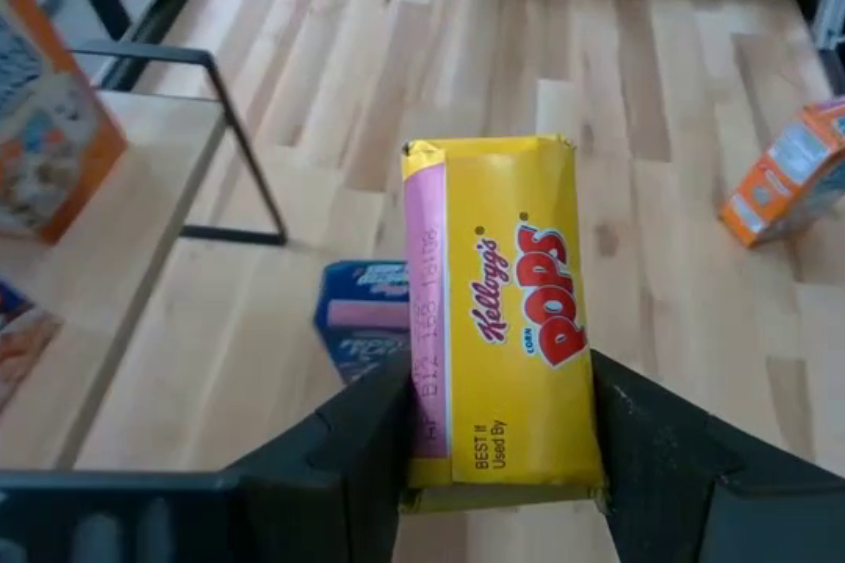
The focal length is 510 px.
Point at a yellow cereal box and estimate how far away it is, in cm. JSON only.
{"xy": [506, 446], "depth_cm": 8.2}
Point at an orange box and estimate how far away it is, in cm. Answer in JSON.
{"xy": [844, 132], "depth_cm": 33.5}
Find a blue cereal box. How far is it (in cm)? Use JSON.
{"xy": [363, 305], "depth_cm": 25.7}
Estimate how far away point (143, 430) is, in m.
0.346
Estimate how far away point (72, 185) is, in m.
0.245
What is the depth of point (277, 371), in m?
0.370
